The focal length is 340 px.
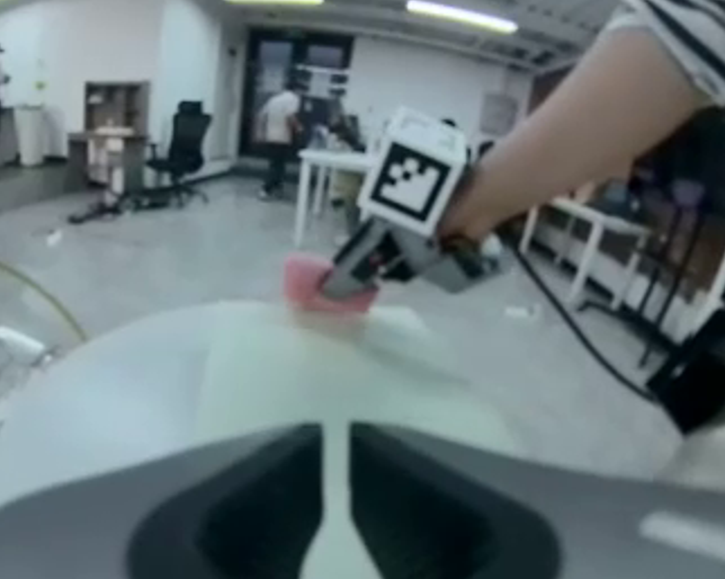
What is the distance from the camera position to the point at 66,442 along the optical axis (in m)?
0.213

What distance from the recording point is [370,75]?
430.2 centimetres

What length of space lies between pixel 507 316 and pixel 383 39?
4.219 metres

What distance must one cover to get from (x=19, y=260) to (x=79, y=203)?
1.447 m

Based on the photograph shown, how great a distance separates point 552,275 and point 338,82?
3.863 metres

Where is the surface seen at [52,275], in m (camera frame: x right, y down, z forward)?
(-1.814, -0.044, 1.536)

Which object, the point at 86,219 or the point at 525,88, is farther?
the point at 525,88

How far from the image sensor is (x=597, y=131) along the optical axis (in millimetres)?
196

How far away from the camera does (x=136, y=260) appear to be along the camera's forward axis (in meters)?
1.953

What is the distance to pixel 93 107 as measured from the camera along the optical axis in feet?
9.274

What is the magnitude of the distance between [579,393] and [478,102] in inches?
170.04

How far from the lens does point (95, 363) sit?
301mm

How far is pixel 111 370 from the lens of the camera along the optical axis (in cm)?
30.0

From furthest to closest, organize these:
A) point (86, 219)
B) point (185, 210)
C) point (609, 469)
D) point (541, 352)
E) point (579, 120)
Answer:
point (185, 210) > point (86, 219) > point (541, 352) > point (609, 469) > point (579, 120)

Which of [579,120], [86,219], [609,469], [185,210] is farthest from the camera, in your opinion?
[185,210]

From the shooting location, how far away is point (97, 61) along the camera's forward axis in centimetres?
262.5

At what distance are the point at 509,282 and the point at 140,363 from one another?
287.6cm

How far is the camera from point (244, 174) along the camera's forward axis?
16.320 ft

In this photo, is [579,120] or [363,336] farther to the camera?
[363,336]

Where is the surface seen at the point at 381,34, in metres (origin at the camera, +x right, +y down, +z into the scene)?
(0.331, -3.555, 4.007)

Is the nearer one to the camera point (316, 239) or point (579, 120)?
point (579, 120)

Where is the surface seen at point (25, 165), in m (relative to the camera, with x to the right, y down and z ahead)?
(-3.997, -1.410, 2.756)

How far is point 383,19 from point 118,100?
349.1 centimetres
